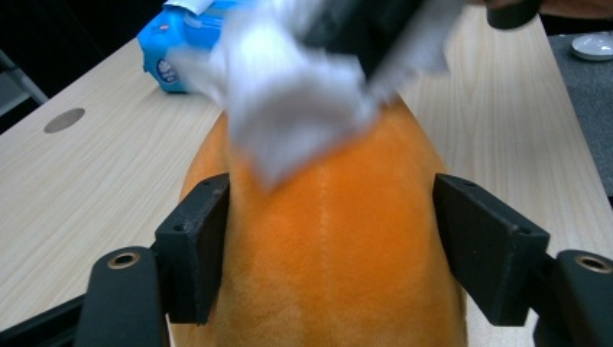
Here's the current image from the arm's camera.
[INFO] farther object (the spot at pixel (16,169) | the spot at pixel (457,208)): The spot at pixel (16,169)
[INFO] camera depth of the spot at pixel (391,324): 2.7 in
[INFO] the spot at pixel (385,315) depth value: 2.7 in
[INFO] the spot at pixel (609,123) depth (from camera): 40.1 in
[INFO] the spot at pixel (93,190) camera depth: 10.9 in
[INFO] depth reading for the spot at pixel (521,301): 2.7 in
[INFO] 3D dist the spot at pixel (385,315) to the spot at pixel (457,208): 1.3 in
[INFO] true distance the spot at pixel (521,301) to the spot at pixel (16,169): 17.2 in
